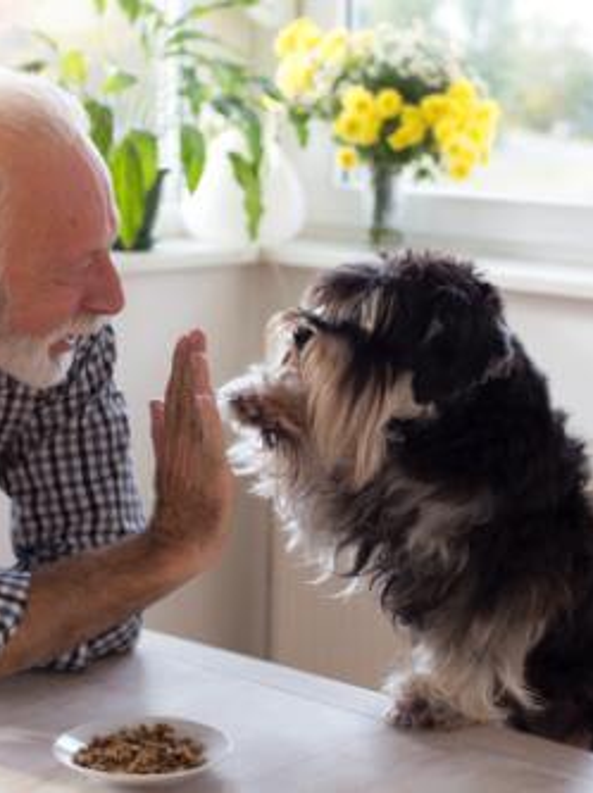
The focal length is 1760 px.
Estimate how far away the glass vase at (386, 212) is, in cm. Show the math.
Edge pixels: (383, 163), (382, 250)
True size ≈ 17.8 cm
Apparent size = √((383 − 382)² + (250 − 163)²) = 87 px
Depth = focal length × true size ÷ apparent size = 1760 × 17.8 ÷ 87 = 360.1 cm
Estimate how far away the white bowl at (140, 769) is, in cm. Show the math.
Edge pixels: (57, 760), (227, 741)
True size ≈ 16.5 cm
Apparent size = √((227 − 57)² + (760 − 741)²) = 171 px
Depth = focal length × true size ÷ apparent size = 1760 × 16.5 ÷ 171 = 169.8 cm
